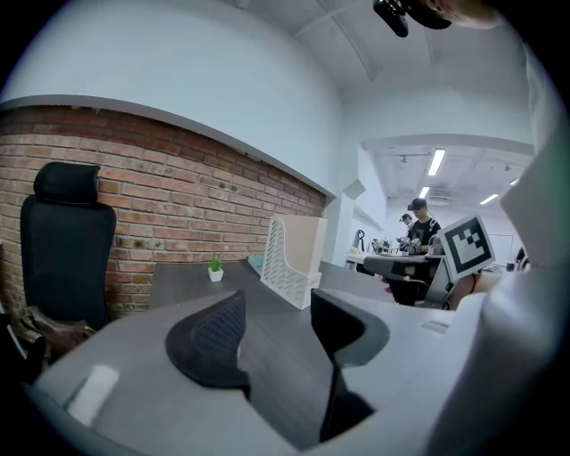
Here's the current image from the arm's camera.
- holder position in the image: (289, 263)
